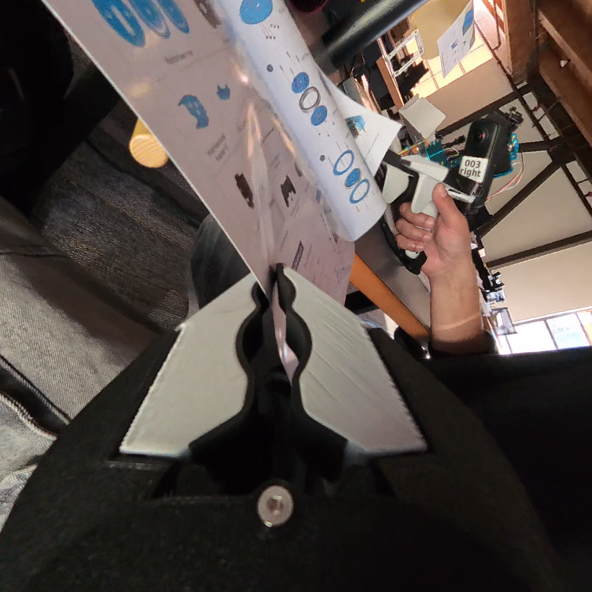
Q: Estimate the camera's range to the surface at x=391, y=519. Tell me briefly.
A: I'd estimate 5.1 cm.
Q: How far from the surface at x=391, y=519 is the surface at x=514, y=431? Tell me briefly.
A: Roughly 27.3 cm in a straight line.
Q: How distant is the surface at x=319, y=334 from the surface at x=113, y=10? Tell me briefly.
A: I get 10.2 cm.
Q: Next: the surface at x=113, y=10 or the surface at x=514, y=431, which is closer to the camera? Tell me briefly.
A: Going with the surface at x=113, y=10.
